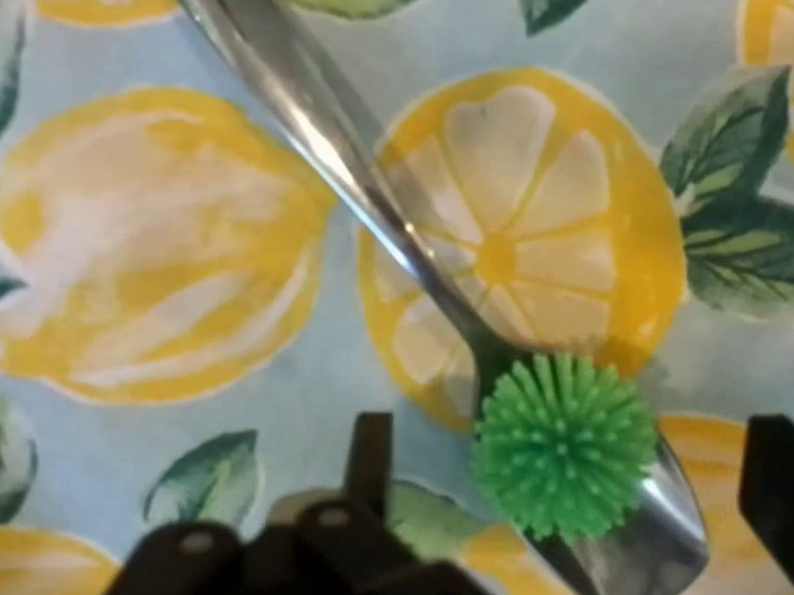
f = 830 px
Q1. how wide the spiky green ball at 567,422 is, in centimetres? Leave out the unit.
A1. 3.5

Q2. The silver spoon at 627,569 or the spiky green ball at 567,422, farther from camera?
A2. silver spoon

Q3. depth of the shiny spoon handle at 235,1
(Unit: centimetres) Leave out the unit.
A3. 17.0

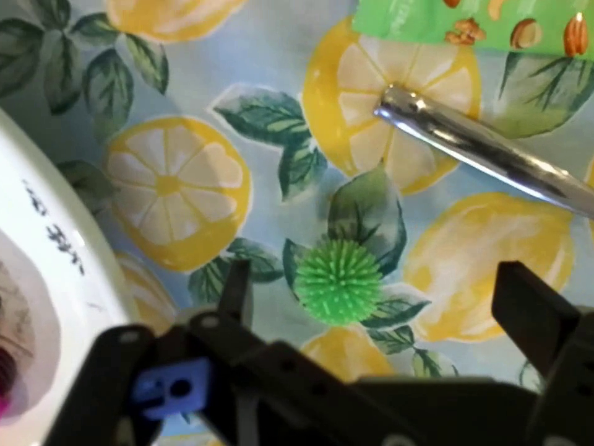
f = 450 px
Q4. depth of the silver spoon at 433,122
(Unit: centimetres) Leave out the unit.
A4. 18.9

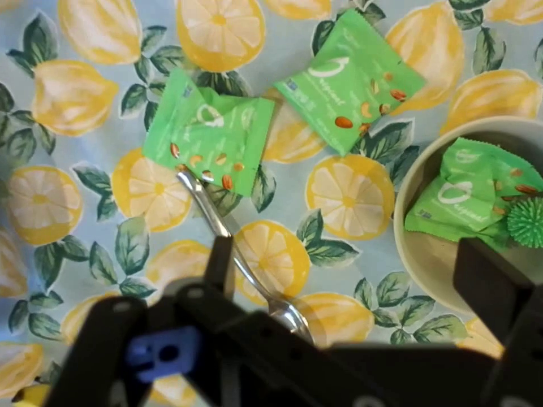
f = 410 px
Q5. depth of the lemon-print cloth at 40,74
(Unit: centimetres) Leave out the unit.
A5. 37.2

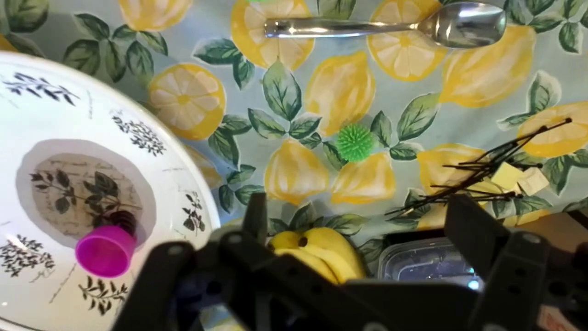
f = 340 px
Q6. depth of the spiky green ball at 354,139
(Unit: centimetres) Leave out the unit.
A6. 35.2

